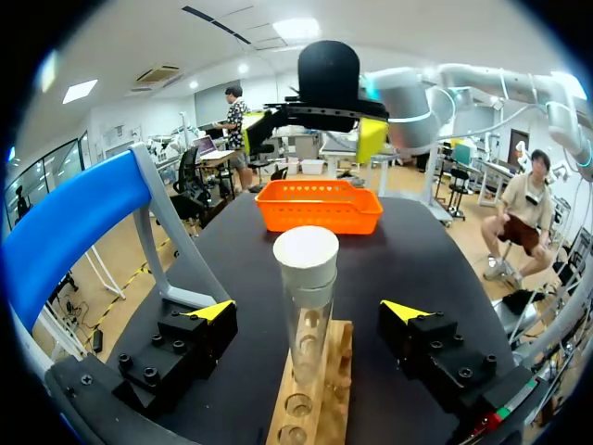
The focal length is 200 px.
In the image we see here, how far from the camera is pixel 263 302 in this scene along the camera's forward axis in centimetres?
30.3

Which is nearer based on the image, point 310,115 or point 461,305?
point 310,115

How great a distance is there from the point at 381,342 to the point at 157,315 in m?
0.374

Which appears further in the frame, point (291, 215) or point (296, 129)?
point (296, 129)

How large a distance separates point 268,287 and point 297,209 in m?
0.184

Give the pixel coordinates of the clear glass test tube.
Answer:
(308, 325)

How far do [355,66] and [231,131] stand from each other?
2.680m

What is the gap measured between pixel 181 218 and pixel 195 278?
1307 mm

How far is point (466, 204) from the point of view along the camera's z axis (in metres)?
2.504

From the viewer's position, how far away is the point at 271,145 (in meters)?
2.505

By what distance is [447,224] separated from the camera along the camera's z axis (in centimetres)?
191.3

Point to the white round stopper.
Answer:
[306,253]

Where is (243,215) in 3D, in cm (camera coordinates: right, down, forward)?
(-18.7, -4.9, 56.7)

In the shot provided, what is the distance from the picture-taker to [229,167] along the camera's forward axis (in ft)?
7.553

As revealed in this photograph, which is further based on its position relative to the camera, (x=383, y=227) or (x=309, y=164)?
(x=309, y=164)

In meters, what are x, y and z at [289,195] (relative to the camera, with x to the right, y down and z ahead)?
(-0.047, -0.106, 0.561)

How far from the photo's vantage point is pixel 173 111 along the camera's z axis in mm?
3873

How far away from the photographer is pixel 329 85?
16.5 centimetres

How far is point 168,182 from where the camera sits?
4136 mm
